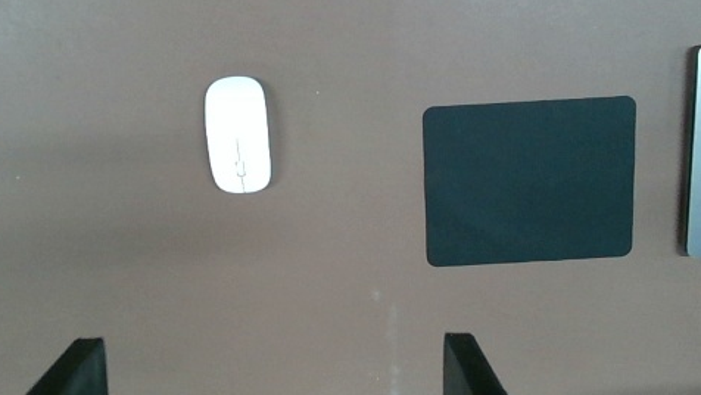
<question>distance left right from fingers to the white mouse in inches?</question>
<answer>2.5 in to the left</answer>
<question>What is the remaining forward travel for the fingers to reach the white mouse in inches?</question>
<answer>15.1 in</answer>
